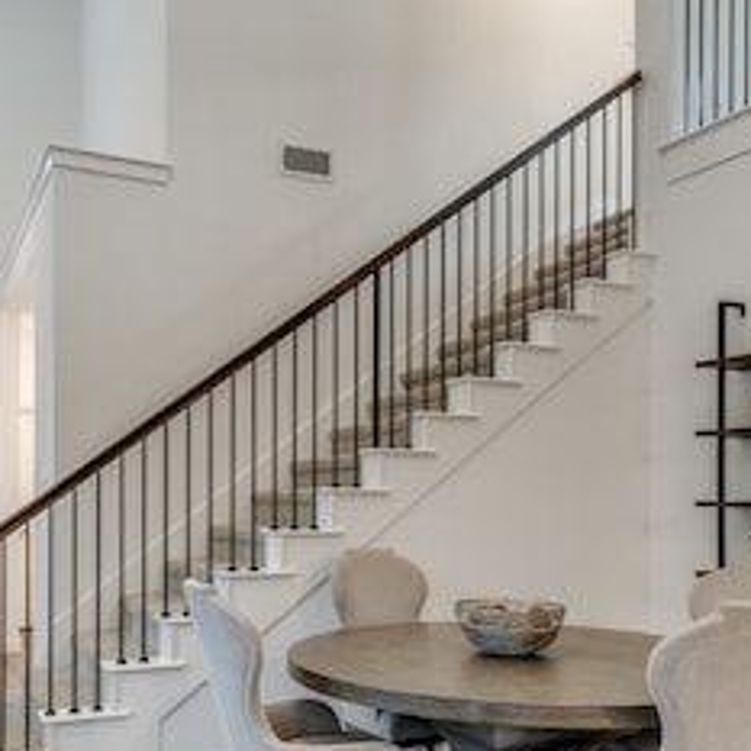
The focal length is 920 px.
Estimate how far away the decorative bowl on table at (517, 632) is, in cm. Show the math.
Edge pixels: (454, 614), (565, 614)
Real size: about 33.4 cm
Size in the image = 565 - 454 = 111 px
Distance = focal length * real size / size in the image = 920 * 33.4 / 111 = 276.8 cm
